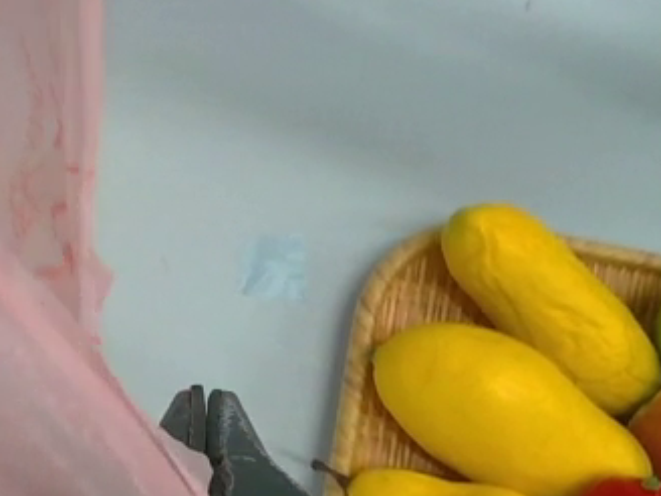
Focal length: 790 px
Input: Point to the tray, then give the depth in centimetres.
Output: (369, 335), 36.0 cm
